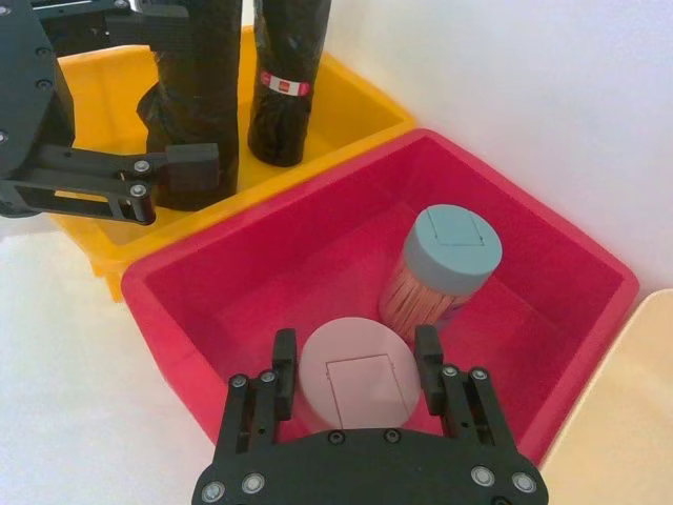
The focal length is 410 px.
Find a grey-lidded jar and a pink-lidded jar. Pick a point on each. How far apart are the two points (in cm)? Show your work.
Grey-lidded jar: pixel (447, 258), depth ≈ 20.8 cm
Pink-lidded jar: pixel (352, 384), depth ≈ 14.5 cm
Gap in the image plane ≈ 6.6 cm
Depth gap = 20.8 - 14.5 = 6.3 cm
Total distance = sqrt(gap in the image plane^2 + depth gap^2) = sqrt(6.6^2 + 6.3^2) = 9.1 cm
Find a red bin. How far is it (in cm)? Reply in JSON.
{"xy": [211, 264], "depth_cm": 21.4}
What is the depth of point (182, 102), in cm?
22.7
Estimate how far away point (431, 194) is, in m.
0.32
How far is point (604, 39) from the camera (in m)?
0.23
